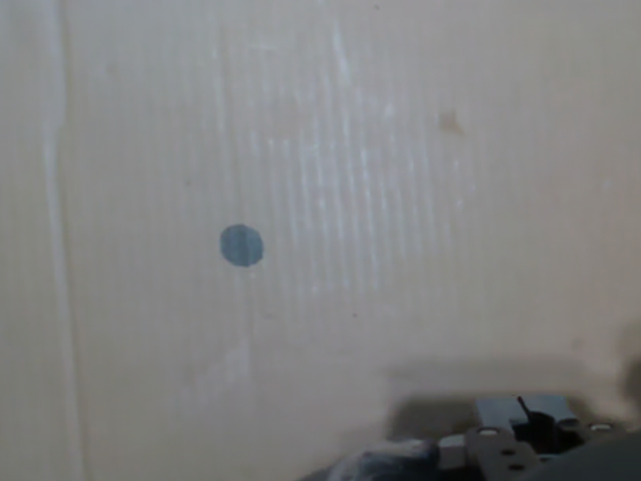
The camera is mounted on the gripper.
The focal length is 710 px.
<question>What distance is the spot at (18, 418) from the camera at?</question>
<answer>0.368 meters.</answer>
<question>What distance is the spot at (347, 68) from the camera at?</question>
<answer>0.369 meters.</answer>
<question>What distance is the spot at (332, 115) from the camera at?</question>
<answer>0.369 meters.</answer>
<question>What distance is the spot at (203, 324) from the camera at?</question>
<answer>0.366 meters.</answer>
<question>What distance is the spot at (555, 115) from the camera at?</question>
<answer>0.362 meters.</answer>
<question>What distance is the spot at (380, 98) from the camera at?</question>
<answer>0.368 meters.</answer>
